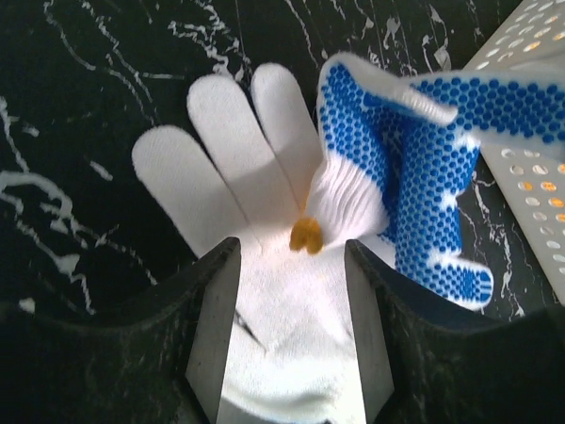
**Question:** Suppose the basket near (553, 32) moved straight down the image without any sideways drift. Would it end up in the left half of the frame?
(1) no
(2) yes
**Answer:** (1)

**Question:** If this photo were printed on thin paper, held up to a light and viewed from the back, on which side would the basket near (553, 32) be: left or right?
(1) left
(2) right
**Answer:** (1)

